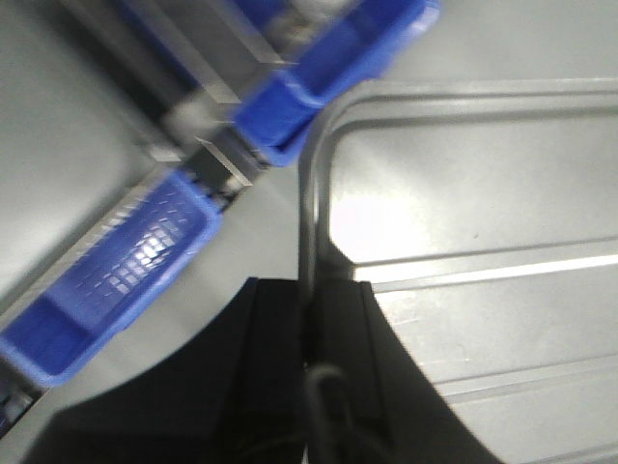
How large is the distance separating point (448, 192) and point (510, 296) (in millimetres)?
50

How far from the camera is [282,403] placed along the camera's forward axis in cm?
7.6

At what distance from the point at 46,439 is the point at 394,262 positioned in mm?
110

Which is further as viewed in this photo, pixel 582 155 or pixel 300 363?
pixel 582 155

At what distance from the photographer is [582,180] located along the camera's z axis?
159mm

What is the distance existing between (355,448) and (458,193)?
0.103 m

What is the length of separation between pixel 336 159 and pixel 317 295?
4.1 cm

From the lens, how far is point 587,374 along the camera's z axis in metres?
0.191

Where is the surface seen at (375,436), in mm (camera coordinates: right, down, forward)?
(10, 31, 65)

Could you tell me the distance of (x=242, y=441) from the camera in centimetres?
7.4

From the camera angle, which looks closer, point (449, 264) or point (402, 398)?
point (402, 398)

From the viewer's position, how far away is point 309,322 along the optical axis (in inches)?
4.04

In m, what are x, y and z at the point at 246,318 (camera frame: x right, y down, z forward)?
(-0.010, 0.021, 0.093)

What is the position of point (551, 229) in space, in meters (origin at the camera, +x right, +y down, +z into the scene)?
(0.086, 0.006, 0.163)

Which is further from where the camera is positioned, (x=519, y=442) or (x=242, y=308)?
(x=519, y=442)

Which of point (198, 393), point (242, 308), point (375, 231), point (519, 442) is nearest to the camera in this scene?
point (198, 393)

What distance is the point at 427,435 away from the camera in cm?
6.3

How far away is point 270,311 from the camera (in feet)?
0.323

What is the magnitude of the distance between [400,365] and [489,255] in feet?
0.304

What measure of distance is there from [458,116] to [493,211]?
0.118 ft

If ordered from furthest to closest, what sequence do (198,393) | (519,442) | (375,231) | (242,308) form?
(519,442)
(375,231)
(242,308)
(198,393)

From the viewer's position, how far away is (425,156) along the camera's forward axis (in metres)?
0.141

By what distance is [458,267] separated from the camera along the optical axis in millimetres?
158
